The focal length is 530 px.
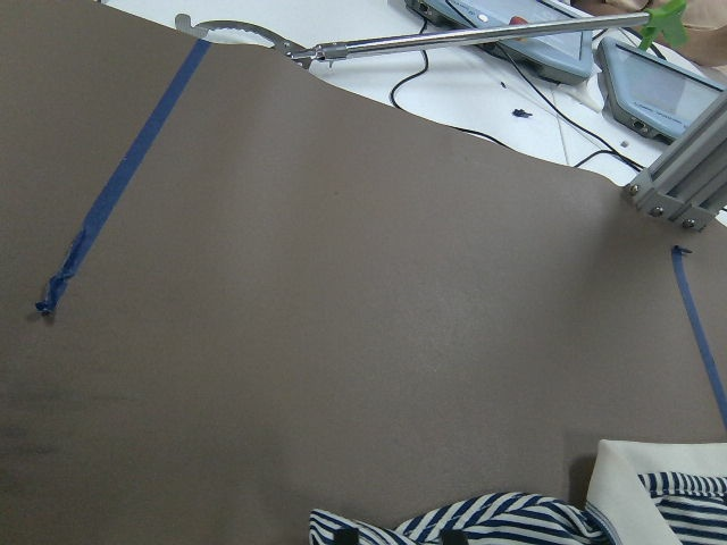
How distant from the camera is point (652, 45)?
94.7 centimetres

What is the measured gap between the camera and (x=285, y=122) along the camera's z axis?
0.37 meters

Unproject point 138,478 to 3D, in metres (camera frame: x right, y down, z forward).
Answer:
(-0.091, 0.082, 0.213)

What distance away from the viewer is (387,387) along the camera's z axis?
0.27m

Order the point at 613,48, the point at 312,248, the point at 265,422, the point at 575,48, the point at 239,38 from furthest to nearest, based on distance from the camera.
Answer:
1. the point at 613,48
2. the point at 575,48
3. the point at 239,38
4. the point at 312,248
5. the point at 265,422

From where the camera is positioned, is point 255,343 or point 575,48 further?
point 575,48

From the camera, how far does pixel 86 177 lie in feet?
0.96

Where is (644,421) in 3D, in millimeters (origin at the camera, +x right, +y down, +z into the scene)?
(167, 87, 315)

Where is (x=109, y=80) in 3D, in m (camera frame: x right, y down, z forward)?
(-0.165, -0.127, 0.342)

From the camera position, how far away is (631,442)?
0.953ft

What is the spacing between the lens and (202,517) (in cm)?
21.2

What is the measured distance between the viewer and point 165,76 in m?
0.36

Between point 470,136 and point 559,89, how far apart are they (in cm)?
41.7

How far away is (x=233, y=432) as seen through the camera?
236 millimetres

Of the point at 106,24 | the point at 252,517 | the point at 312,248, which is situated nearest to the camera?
the point at 252,517

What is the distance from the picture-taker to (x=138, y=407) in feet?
0.75

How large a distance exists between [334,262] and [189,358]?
10.1 centimetres

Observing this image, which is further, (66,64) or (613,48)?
(613,48)

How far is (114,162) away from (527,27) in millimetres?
600

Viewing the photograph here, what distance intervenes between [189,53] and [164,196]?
0.469 feet

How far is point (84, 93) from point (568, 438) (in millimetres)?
354

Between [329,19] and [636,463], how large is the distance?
0.62 metres

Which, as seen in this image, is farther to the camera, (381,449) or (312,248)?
(312,248)
